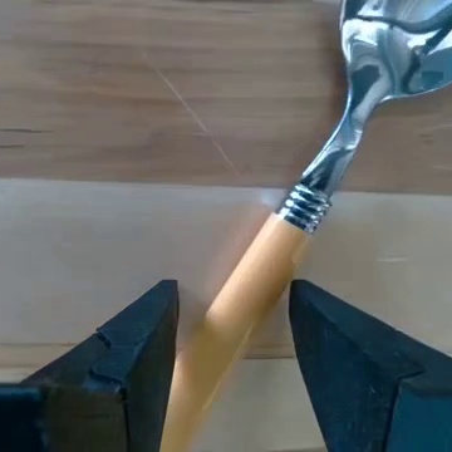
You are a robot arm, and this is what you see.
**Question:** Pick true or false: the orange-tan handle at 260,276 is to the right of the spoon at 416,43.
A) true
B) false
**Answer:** B

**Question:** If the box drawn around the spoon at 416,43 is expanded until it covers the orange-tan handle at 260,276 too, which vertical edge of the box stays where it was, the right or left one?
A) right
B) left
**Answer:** A

